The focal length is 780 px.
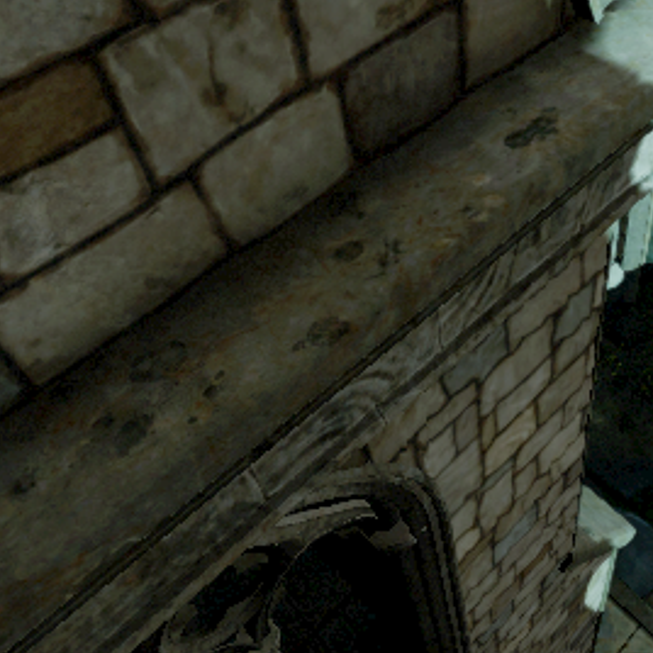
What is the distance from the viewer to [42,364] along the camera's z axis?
183 centimetres

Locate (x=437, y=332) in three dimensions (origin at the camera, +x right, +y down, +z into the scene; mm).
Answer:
(358, 5, 2461)

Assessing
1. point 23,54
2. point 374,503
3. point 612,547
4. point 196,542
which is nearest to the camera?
point 23,54

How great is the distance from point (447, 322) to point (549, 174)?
2.06 feet

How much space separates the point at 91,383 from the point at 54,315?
190 millimetres

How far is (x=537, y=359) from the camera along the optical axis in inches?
151

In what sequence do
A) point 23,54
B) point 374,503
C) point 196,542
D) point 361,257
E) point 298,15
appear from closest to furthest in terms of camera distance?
point 23,54 < point 298,15 < point 361,257 < point 196,542 < point 374,503

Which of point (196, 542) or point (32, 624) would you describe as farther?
point (196, 542)

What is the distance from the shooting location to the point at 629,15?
2322 millimetres

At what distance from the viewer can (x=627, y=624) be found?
43.7 feet

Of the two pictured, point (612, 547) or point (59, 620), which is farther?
point (612, 547)

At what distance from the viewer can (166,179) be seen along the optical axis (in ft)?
5.68

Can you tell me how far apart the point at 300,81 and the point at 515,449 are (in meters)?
3.08

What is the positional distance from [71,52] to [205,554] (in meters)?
1.44

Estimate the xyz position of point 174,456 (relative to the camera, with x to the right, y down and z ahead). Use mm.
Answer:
(-303, 252, 1734)

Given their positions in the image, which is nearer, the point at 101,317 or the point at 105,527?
the point at 105,527

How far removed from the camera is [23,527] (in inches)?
66.8

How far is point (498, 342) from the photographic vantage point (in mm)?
3438

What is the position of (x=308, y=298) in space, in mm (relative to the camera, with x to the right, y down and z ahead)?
(-35, -79, 1894)

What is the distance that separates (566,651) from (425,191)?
880cm

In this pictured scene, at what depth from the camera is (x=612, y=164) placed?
2595 millimetres

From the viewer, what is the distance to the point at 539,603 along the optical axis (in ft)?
22.9

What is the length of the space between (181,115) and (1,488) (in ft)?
2.77
